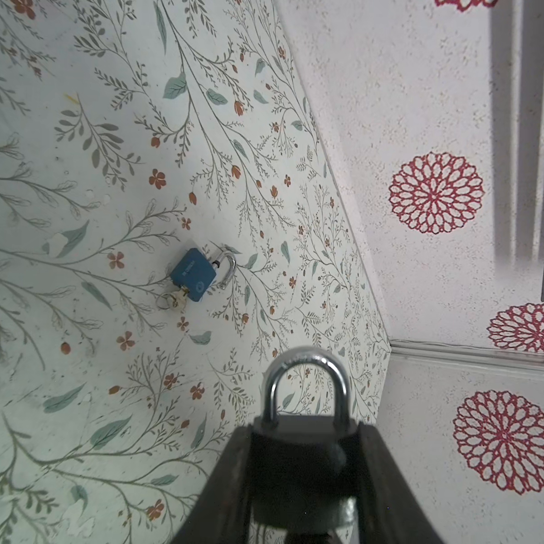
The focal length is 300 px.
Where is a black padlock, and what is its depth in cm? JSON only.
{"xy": [304, 448], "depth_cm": 8.1}
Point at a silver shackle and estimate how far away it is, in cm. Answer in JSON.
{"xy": [301, 356], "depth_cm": 9.3}
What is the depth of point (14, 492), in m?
0.192
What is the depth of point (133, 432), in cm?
25.7
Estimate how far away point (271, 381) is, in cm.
9.3
